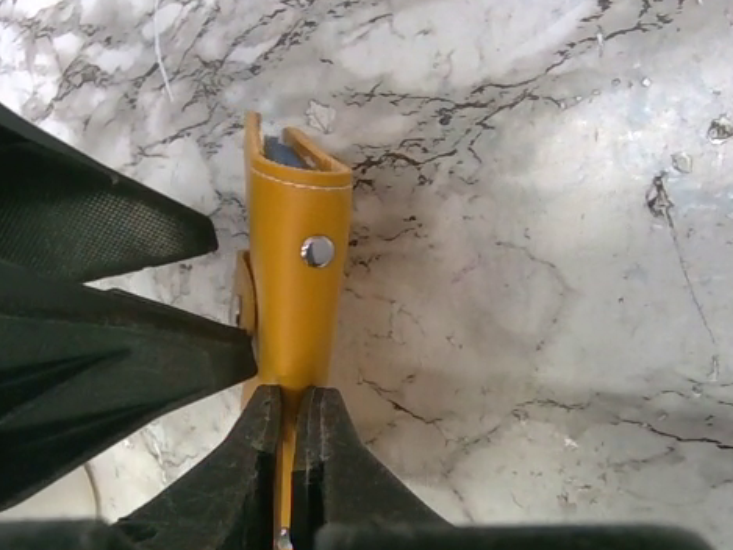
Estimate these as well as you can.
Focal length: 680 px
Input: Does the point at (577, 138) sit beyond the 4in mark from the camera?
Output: Yep
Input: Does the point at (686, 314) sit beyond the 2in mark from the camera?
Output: Yep
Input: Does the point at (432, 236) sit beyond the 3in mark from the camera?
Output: Yep
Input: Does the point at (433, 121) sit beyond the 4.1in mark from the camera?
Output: Yep
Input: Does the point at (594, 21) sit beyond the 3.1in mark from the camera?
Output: Yep
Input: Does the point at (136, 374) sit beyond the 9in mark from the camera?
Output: Nope
